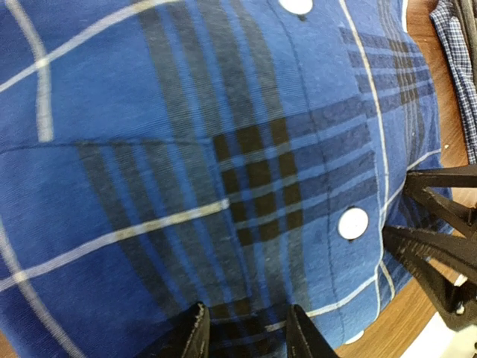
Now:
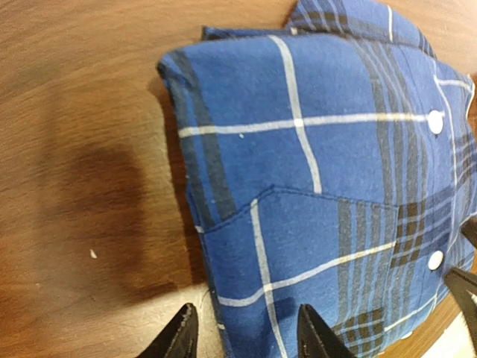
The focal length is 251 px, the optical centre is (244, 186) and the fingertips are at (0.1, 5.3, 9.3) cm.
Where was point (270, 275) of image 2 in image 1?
[18, 260]
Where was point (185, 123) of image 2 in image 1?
out of view
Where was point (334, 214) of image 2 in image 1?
[75, 167]
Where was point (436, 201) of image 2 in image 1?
[322, 123]
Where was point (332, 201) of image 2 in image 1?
[67, 148]
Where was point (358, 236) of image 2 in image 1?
[133, 197]
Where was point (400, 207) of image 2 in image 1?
[218, 138]
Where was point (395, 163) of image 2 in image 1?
[189, 67]
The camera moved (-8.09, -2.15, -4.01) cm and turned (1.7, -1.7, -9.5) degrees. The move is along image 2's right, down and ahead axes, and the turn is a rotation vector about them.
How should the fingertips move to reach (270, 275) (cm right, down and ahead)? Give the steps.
In image 1: (18, 260)
Lens distortion: too large to triangulate
Depth by eye ≈ 9.4 cm
Right of the camera ≈ 1.0 cm
Down from the camera ≈ 3.5 cm
Offset = (right, down, depth) − fingertips = (1.0, 3.5, 9.4) − (0.1, 5.3, 9.3) = (0.9, -1.8, 0.1) cm
Between the fingers? maybe
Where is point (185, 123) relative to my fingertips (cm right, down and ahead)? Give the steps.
In image 1: out of view, so can't triangulate
Depth by eye ≈ 8.5 cm
Right of the camera = (x − centre x) × depth / focal length = (185 − 244) × 8.5 / 251 = -2.0 cm
Down from the camera = (y − centre y) × depth / focal length = (123 − 186) × 8.5 / 251 = -2.1 cm
Offset = (right, down, depth) − fingertips = (-2.0, -2.1, 8.5) − (0.1, 5.3, 9.3) = (-2.1, -7.4, -0.8) cm
Between the fingers? no
